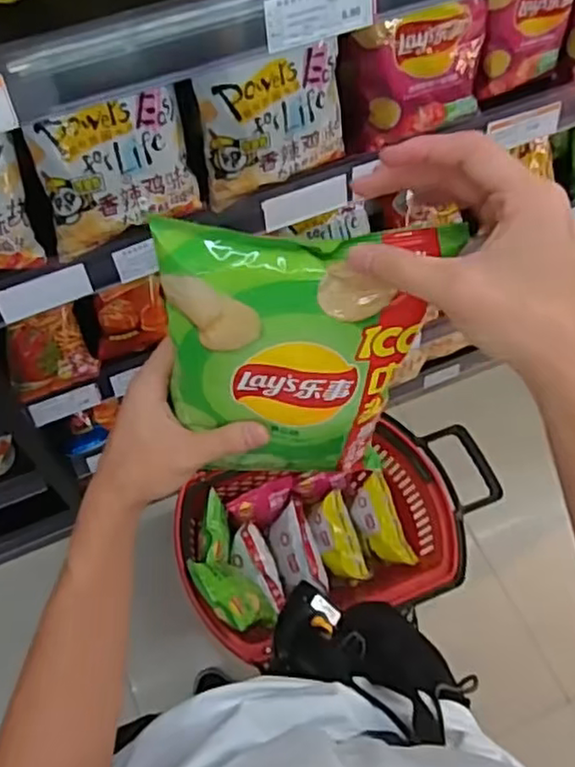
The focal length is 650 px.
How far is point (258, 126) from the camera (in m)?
0.622
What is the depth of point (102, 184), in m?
0.607
